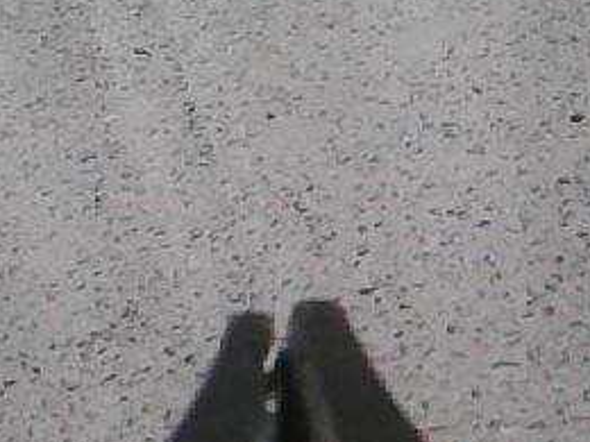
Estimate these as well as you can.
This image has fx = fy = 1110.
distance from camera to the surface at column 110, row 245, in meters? 0.25 m
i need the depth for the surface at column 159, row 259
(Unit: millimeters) 241 mm
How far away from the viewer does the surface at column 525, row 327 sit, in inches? 8 in
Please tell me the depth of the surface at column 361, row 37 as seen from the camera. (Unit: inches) 12 in
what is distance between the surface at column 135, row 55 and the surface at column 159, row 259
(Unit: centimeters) 10 cm
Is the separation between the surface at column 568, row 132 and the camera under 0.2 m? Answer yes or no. No
